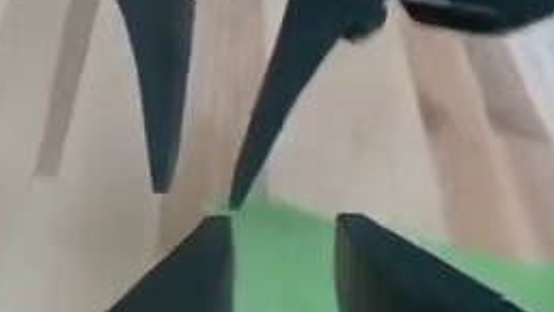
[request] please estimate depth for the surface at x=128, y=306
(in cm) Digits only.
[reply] 7.4
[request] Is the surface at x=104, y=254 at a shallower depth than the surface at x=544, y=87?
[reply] Yep
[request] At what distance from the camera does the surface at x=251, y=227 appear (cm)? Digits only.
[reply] 29.8
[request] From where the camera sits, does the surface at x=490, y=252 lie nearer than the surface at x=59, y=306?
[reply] Nope
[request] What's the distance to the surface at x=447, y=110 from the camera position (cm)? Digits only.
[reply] 39.8
